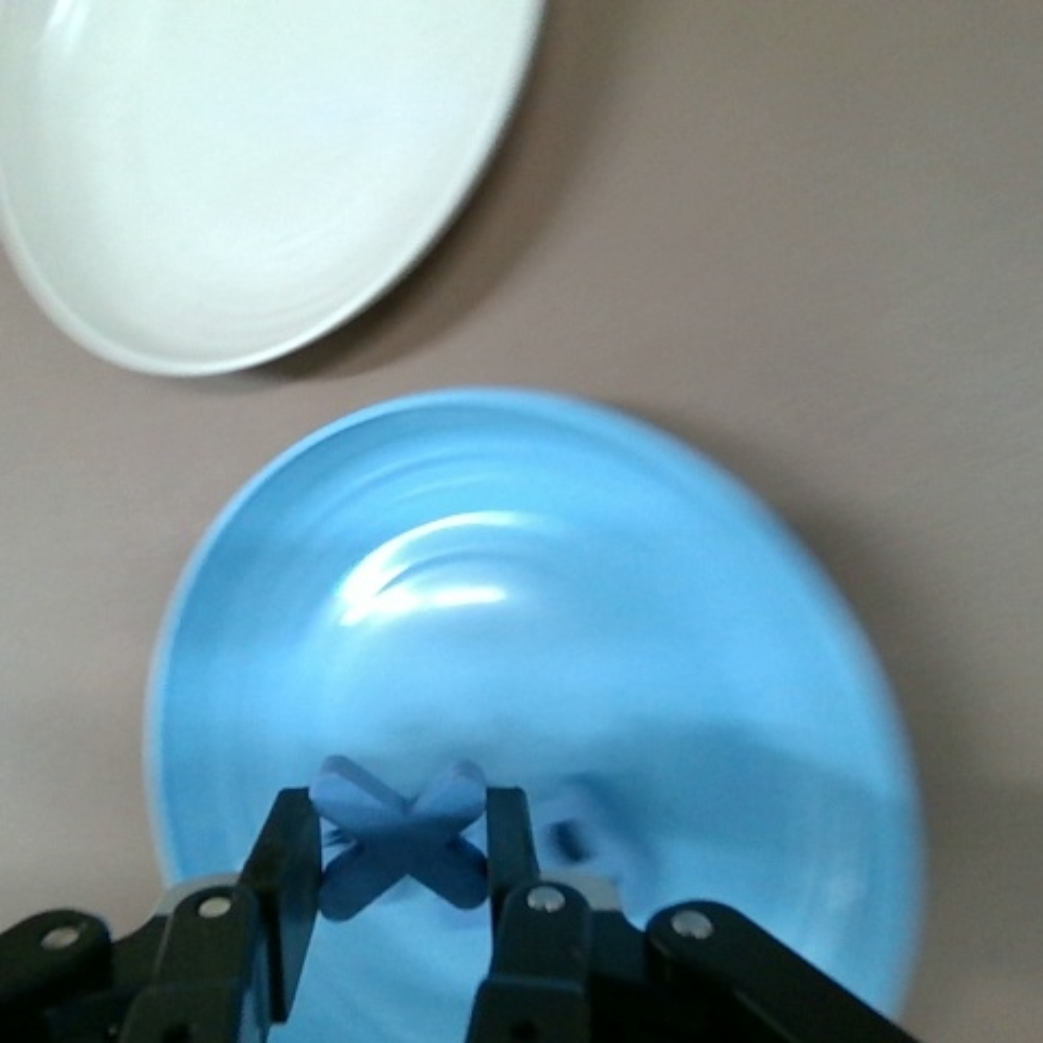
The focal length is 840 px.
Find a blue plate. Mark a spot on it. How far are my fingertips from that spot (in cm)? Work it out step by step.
Where the fingertips would meet: at (401, 831), depth ≈ 16.4 cm
Blue plate: at (507, 581), depth ≈ 21.5 cm
Forward = object depth − fingertip depth = 21.5 − 16.4 = 5.1 cm
Right of the fingertips ≈ 2.4 cm
Down from the fingertips ≈ -4.5 cm
Total distance = √(forward² + right² + down²) = √(5.1² + 2.4² + (-4.5)²) = 7.2 cm
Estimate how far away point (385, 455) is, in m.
0.22
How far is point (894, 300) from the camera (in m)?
0.18
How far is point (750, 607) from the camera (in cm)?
18.1
